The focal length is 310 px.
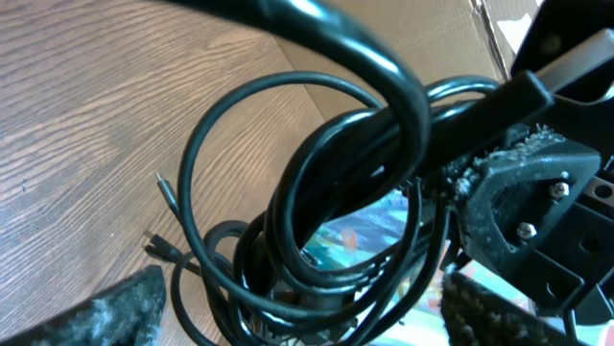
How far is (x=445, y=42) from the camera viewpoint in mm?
697

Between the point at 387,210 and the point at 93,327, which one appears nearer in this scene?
the point at 93,327

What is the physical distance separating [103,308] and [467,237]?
0.113 m

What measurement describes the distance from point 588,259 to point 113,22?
0.569 metres

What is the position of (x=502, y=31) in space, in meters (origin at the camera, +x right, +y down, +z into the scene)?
(0.410, -0.300, 0.652)

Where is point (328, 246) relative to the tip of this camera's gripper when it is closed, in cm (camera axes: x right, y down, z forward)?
(8.1, 25.2, 112.9)

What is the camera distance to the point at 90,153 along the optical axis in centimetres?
37.0

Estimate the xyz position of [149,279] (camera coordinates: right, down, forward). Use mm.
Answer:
(-43, 29, 85)

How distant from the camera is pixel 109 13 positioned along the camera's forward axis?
0.445 m

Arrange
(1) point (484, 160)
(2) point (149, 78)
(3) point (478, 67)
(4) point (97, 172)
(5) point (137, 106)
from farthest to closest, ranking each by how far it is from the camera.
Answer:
(3) point (478, 67) > (2) point (149, 78) > (5) point (137, 106) > (4) point (97, 172) > (1) point (484, 160)

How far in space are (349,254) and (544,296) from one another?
109.7 cm

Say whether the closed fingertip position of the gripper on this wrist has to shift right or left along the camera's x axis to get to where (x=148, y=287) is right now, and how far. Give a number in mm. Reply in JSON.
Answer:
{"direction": "left", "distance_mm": 42}

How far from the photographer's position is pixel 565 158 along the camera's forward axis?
0.383 feet

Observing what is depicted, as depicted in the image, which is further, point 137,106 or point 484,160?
point 137,106

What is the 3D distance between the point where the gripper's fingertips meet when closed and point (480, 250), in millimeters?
72

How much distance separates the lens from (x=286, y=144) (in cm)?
70.3

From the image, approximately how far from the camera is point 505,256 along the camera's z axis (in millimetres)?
130

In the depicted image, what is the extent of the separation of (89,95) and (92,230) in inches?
6.67

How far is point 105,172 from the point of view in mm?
377

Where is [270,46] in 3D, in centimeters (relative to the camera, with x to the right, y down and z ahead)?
(-9.4, -31.4, 77.1)

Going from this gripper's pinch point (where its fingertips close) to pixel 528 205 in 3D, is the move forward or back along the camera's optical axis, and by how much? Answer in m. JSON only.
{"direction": "forward", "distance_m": 0.037}

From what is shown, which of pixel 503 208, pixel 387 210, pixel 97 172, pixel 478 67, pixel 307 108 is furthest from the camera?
pixel 387 210

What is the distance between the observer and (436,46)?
0.707m

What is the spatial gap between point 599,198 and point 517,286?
0.053 m

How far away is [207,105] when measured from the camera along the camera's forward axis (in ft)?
1.790

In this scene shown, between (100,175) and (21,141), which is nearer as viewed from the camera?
(21,141)

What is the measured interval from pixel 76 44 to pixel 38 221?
22.9 centimetres
